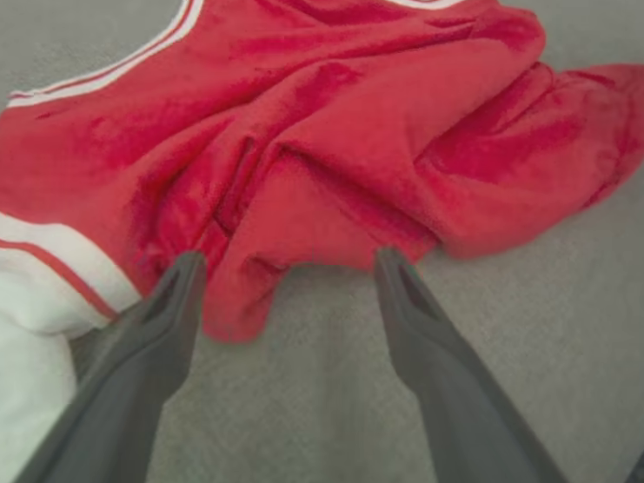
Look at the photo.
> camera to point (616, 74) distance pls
Roughly 26.1cm from the viewpoint.
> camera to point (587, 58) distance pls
Roughly 29.8cm from the viewpoint.
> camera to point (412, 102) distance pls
Roughly 18.4cm from the viewpoint.
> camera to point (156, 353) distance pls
Roughly 7.5cm from the viewpoint.
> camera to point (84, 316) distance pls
Roughly 14.6cm from the viewpoint.
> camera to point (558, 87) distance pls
Roughly 25.3cm from the viewpoint.
